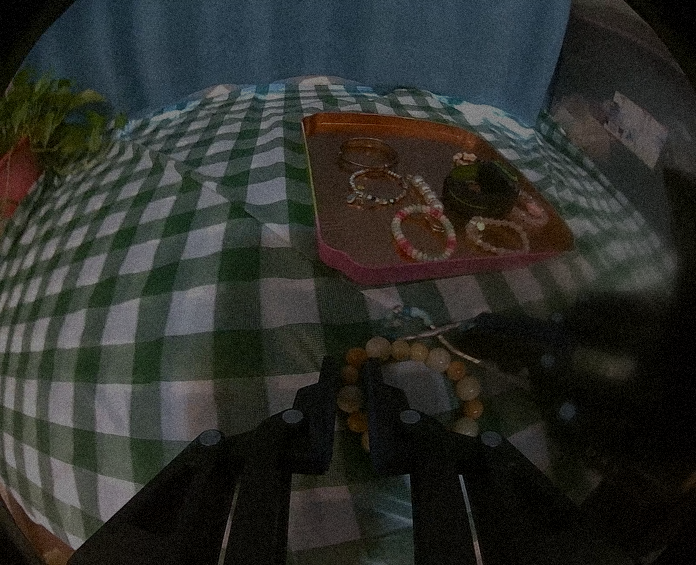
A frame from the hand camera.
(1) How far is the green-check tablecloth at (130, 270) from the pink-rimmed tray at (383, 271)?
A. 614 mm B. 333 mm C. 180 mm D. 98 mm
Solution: C.
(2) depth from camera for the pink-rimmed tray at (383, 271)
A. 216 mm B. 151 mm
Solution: B.
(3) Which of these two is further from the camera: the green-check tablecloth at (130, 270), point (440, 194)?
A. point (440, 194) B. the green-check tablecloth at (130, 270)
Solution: A.
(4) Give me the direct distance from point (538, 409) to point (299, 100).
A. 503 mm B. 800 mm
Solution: A.
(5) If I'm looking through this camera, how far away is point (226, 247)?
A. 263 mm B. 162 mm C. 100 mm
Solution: B.
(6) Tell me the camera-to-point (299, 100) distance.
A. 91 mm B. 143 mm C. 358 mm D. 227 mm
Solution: C.
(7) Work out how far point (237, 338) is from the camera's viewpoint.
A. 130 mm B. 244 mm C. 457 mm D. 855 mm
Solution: A.
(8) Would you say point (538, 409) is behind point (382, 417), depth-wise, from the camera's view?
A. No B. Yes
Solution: B.
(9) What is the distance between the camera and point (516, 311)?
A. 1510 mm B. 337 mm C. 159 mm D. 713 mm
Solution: C.
